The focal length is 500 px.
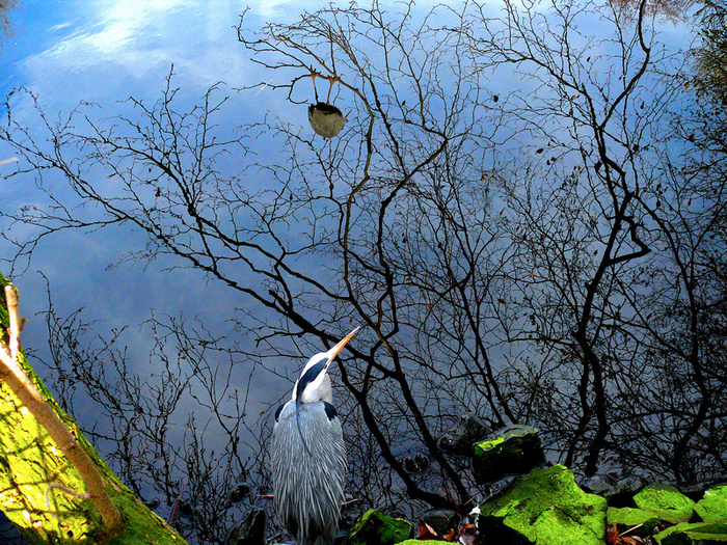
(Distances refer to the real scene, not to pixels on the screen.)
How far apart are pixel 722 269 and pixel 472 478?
2389 millimetres

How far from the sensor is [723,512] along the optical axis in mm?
1414

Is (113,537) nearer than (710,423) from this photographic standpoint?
Yes

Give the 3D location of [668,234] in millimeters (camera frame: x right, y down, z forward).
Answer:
(2198, -277, 3629)

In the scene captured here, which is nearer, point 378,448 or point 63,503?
point 63,503

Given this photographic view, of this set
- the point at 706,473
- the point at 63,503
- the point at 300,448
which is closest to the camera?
the point at 63,503

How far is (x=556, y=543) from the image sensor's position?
1457 mm

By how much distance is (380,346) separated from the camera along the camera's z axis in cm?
385

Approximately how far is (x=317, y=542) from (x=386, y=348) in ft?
5.58

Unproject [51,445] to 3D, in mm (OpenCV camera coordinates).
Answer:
(-836, 465, 1348)

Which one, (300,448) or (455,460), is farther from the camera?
(455,460)

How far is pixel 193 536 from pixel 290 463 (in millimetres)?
1662

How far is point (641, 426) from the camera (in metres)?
3.52

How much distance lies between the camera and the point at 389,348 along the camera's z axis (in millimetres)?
3521

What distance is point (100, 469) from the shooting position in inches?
59.8

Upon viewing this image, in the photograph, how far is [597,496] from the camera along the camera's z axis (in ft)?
5.19

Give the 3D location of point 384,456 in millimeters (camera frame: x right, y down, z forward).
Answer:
(152, 1309, 3582)

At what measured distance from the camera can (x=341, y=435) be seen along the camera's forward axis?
225cm

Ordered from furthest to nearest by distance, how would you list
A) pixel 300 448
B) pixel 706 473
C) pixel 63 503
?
pixel 706 473
pixel 300 448
pixel 63 503

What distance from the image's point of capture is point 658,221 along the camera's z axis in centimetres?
365

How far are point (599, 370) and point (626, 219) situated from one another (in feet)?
3.61

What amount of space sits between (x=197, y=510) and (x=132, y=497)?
213 cm

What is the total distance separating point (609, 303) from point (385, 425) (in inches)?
74.1
